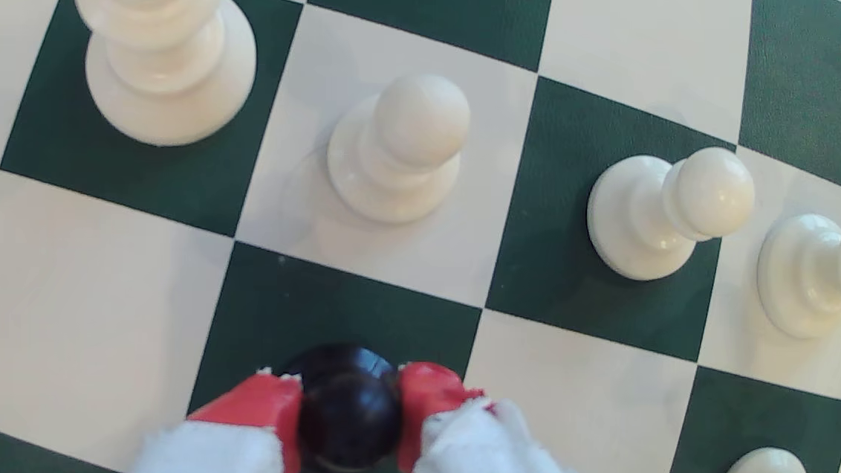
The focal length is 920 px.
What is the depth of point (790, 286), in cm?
12.8
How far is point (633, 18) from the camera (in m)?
0.140
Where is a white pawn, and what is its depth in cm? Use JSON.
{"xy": [400, 146], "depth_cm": 10.7}
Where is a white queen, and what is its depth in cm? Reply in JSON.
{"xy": [159, 15], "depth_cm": 9.5}
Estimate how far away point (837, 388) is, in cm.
13.3
